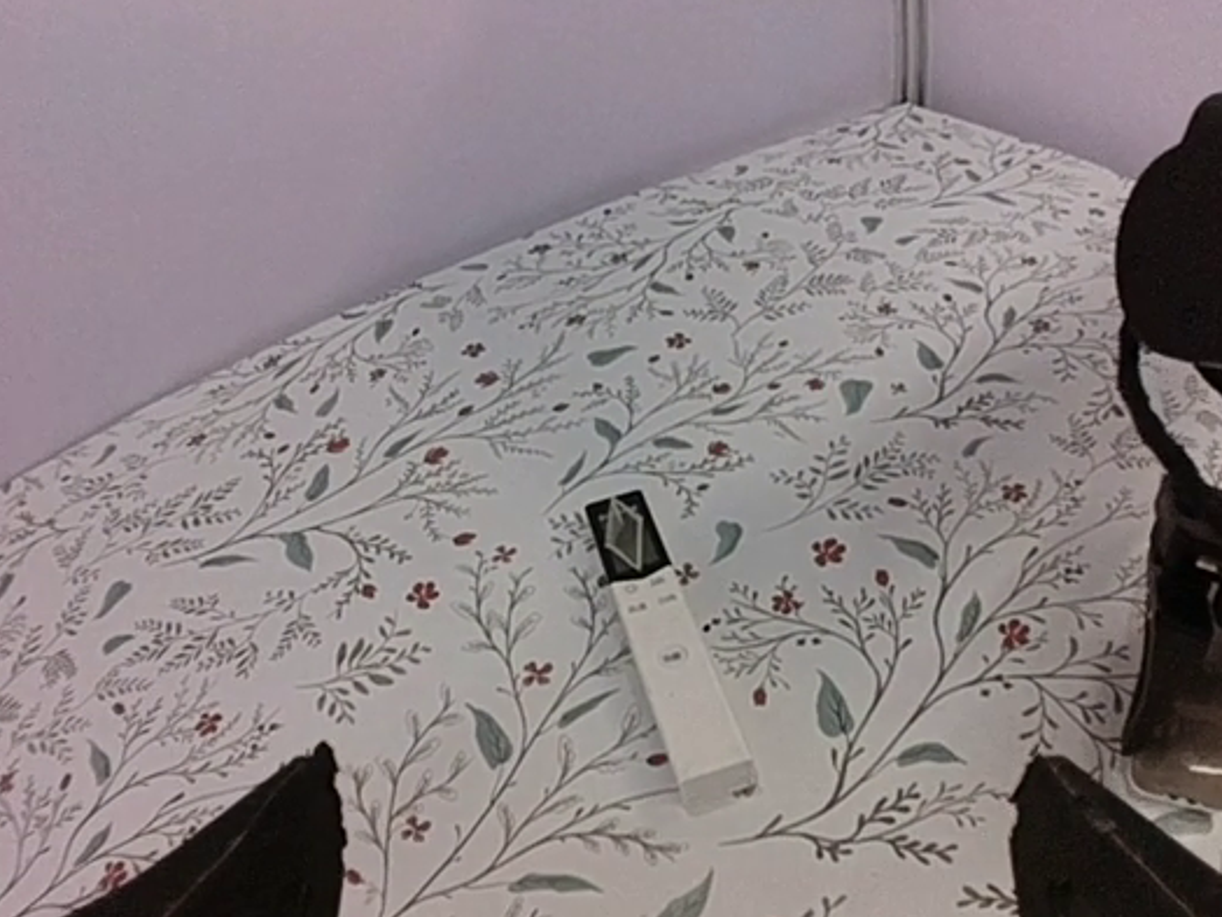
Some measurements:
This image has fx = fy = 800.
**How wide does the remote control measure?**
Something like 1.1 inches.

